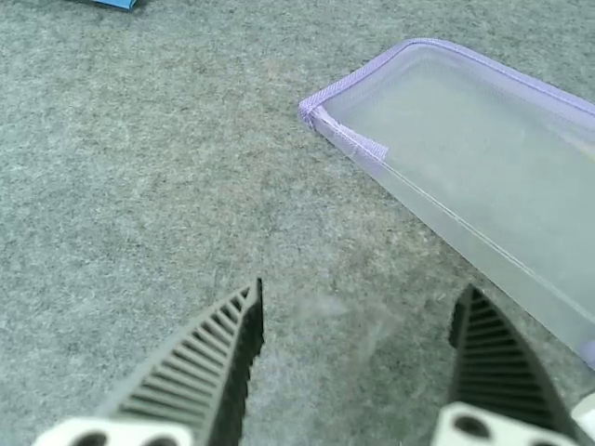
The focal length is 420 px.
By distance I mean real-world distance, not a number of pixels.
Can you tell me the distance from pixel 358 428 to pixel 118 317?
0.135m

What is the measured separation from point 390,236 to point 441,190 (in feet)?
0.154

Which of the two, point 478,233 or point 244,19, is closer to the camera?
point 478,233

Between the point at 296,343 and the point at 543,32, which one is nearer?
the point at 296,343

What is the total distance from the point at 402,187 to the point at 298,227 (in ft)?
0.228

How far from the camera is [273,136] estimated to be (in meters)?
0.277

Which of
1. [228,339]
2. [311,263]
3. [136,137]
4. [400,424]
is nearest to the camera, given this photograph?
[228,339]

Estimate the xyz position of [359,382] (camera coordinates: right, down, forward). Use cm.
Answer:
(3.2, 7.9, 20.9)

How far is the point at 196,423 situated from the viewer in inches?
2.97

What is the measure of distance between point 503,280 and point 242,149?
0.174m

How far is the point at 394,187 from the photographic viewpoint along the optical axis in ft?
0.851

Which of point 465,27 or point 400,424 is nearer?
point 400,424

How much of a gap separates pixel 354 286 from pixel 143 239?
124 millimetres

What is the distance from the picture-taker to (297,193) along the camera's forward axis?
0.844ft

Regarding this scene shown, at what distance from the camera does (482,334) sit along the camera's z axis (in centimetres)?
10.1

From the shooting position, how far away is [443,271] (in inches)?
9.23

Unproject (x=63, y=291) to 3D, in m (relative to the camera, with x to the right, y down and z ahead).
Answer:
(-0.127, 0.037, 0.230)

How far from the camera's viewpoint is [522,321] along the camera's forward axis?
0.223m

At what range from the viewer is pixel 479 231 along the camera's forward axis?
24.6cm

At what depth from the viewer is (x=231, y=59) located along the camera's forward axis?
308 mm

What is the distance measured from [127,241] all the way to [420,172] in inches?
7.16

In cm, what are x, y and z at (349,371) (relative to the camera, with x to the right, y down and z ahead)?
(2.7, 7.4, 21.1)

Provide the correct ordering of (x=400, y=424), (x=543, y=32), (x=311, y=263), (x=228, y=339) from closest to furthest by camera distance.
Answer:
1. (x=228, y=339)
2. (x=400, y=424)
3. (x=311, y=263)
4. (x=543, y=32)
